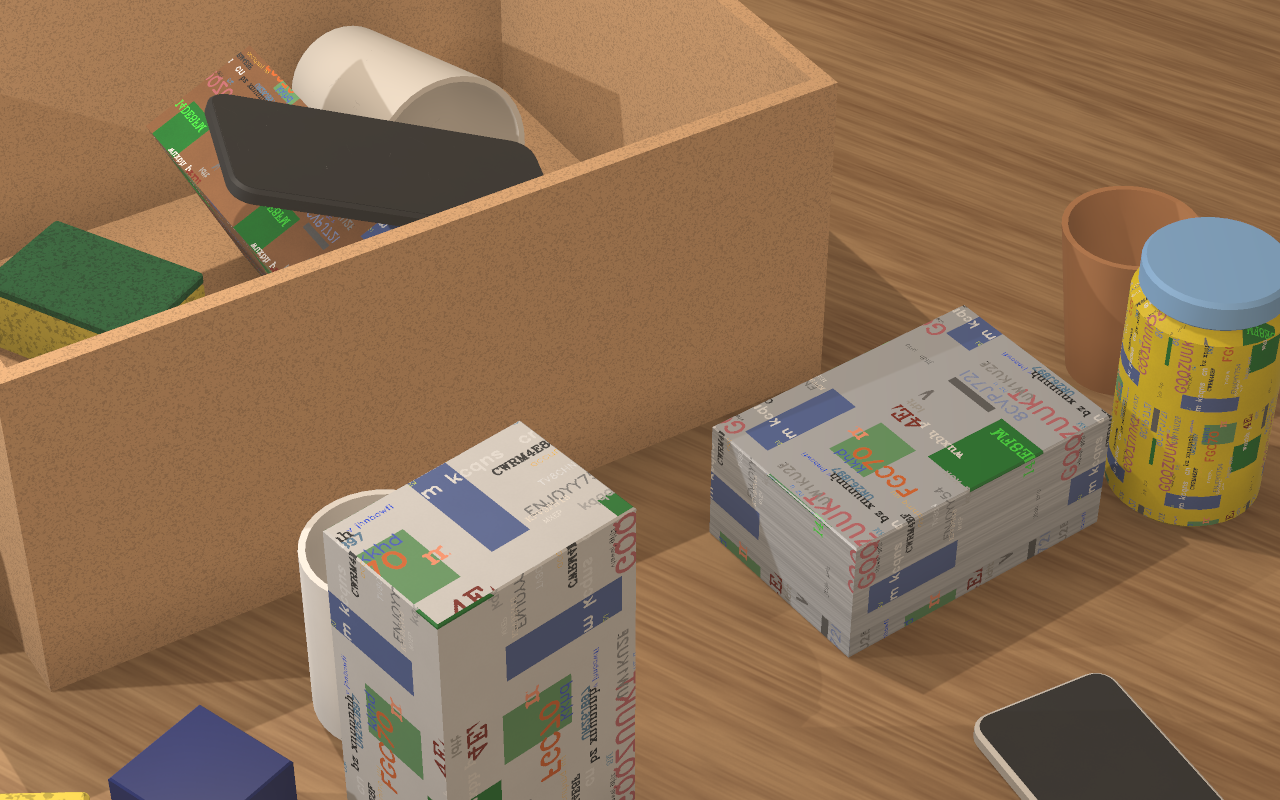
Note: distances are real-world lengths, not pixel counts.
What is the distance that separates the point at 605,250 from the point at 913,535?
0.603 ft

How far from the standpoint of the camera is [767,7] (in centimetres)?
162.8

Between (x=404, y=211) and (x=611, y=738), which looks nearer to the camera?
(x=611, y=738)

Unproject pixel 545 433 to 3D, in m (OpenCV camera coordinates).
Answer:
(-0.043, 0.015, 1.290)

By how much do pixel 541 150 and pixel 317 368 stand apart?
0.354 meters

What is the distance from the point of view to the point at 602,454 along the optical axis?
1320 mm

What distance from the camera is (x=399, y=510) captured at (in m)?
1.044

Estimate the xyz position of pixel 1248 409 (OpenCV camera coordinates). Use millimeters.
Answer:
(267, 4, 1246)

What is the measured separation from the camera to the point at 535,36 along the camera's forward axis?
1.500m

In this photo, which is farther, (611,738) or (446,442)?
(446,442)

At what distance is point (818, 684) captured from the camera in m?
1.217

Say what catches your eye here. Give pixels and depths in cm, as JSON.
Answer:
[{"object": "phone", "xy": [355, 162], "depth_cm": 126.5}, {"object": "sponge", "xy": [83, 289], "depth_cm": 135.4}]

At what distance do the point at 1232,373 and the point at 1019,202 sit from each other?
278mm

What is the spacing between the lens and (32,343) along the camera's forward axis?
1.366m

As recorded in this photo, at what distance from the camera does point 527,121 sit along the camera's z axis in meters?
1.534

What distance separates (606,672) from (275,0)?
49.8 centimetres

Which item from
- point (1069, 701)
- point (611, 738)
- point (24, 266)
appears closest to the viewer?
point (611, 738)

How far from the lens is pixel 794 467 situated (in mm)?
1227
